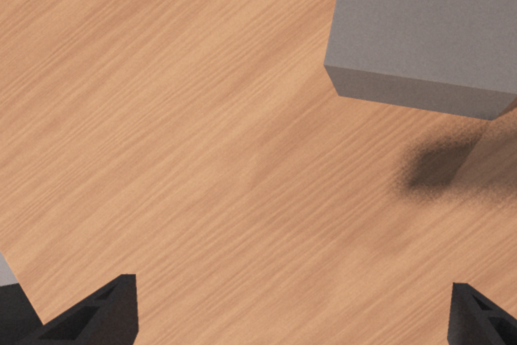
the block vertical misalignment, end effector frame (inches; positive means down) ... -2.5
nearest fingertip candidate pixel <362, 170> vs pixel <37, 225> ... pixel <362, 170>
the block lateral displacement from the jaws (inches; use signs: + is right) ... 1.6
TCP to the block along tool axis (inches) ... 1.7
